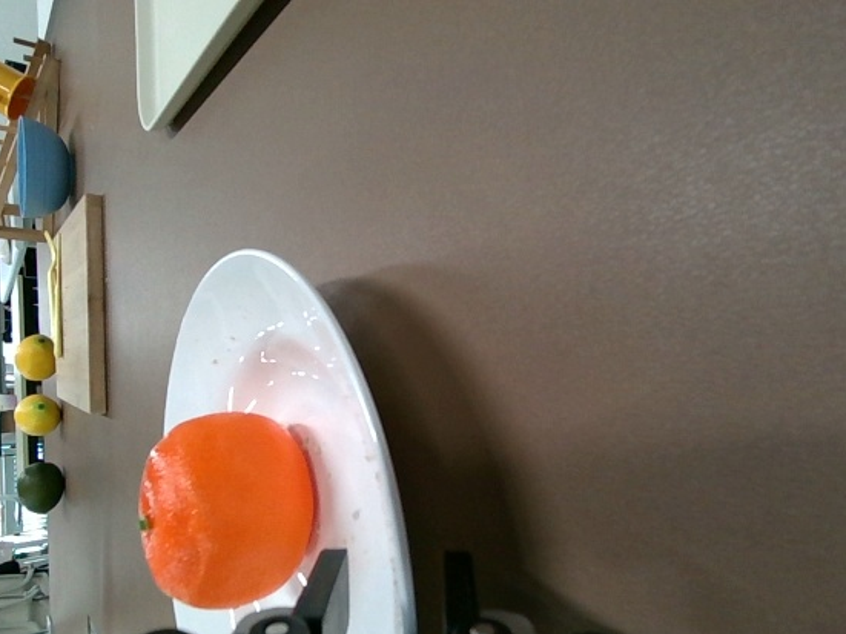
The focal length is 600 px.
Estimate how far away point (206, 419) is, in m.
0.226
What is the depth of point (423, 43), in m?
0.188
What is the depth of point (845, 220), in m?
0.099
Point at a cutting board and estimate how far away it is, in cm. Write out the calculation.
Position in the image: (82, 367)
Edges: (80, 200), (82, 409)
Span in pixels = √((82 − 80)² + (409 − 200)²) = 209 px
Physical span ≈ 23.9 cm
Distance from the camera = focal length × physical span / span in pixels = 600 × 23.9 / 209 = 68.6 cm
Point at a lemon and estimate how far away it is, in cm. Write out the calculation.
Position in the image: (37, 413)
Edges: (37, 395), (37, 435)
Span in pixels = 435 − 395 = 40 px
Physical span ≈ 6.7 cm
Distance from the camera = focal length × physical span / span in pixels = 600 × 6.7 / 40 = 100.5 cm
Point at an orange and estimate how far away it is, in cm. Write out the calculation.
Position in the image: (224, 495)
Edges: (227, 413), (227, 607)
Span in pixels = 607 − 413 = 194 px
Physical span ≈ 7.1 cm
Distance from the camera = focal length × physical span / span in pixels = 600 × 7.1 / 194 = 22.0 cm
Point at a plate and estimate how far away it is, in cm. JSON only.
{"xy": [263, 349], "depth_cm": 25.1}
